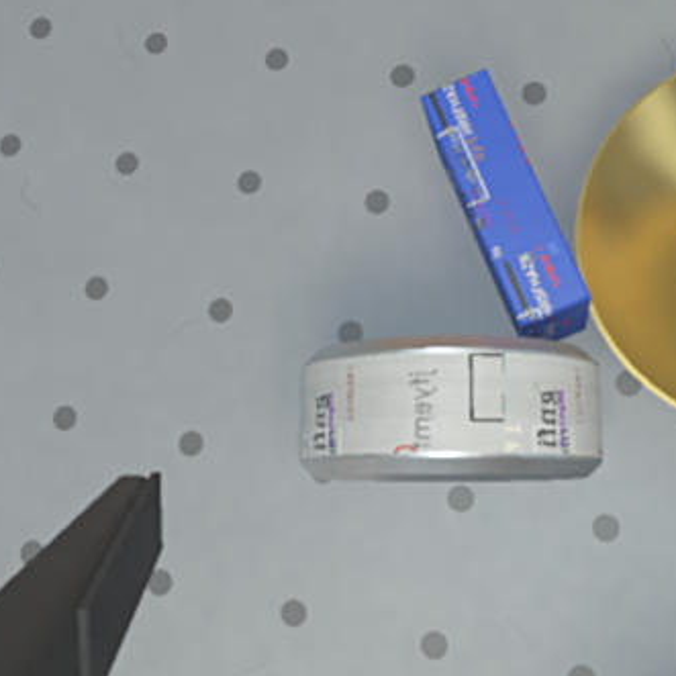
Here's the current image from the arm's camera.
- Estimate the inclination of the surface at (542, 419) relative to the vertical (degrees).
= 51
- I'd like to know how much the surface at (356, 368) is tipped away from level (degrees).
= 30
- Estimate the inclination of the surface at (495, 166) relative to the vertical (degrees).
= 90
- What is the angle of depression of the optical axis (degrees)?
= 76
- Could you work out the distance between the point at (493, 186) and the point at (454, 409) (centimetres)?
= 7.1
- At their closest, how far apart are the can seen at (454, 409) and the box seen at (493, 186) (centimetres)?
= 0.5
